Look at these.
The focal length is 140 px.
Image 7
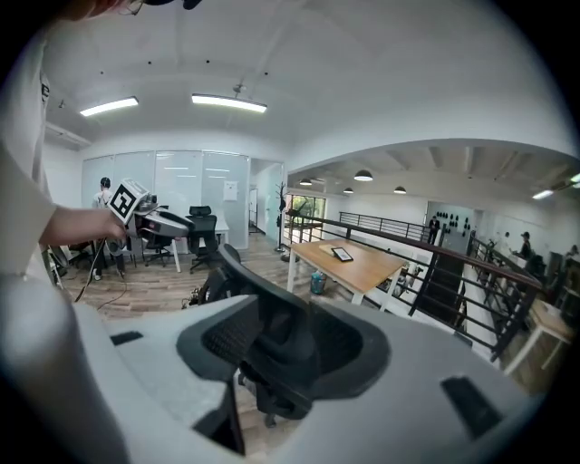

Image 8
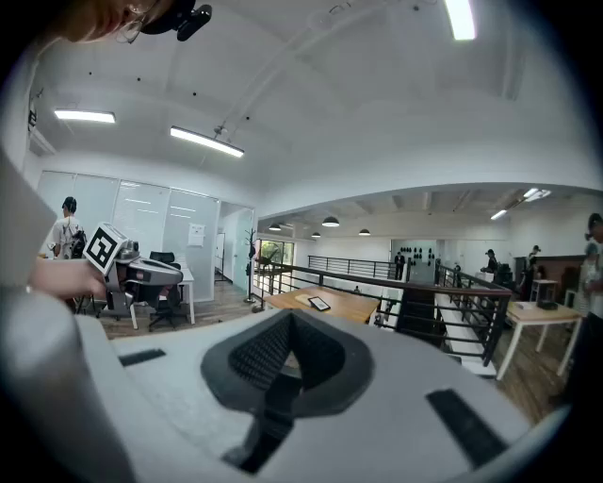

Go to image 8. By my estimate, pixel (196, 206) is 2.71 m from the camera.
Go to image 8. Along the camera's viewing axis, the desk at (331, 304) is 1.47 m out.
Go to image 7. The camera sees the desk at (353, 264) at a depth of 1.20 m.
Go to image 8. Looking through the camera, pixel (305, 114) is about 2.15 m away.
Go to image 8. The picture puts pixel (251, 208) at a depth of 3.68 m.
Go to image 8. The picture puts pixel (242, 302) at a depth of 3.15 m.
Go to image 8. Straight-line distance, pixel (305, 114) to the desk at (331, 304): 3.15 m.
